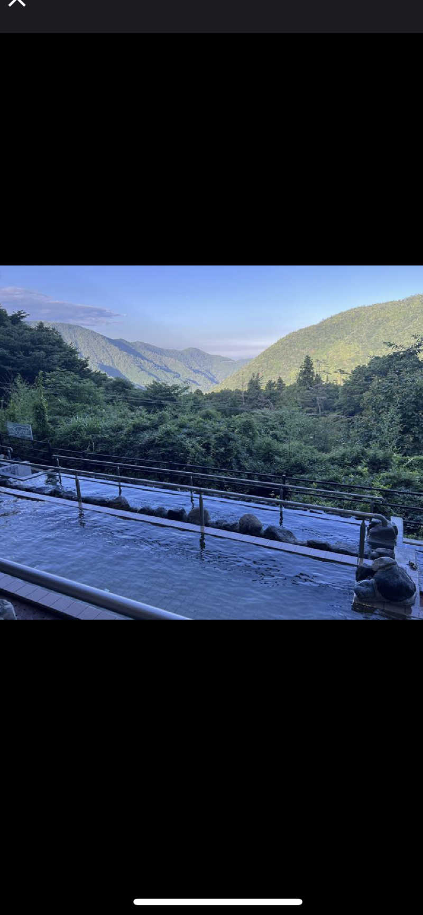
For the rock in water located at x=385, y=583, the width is 59 cm.
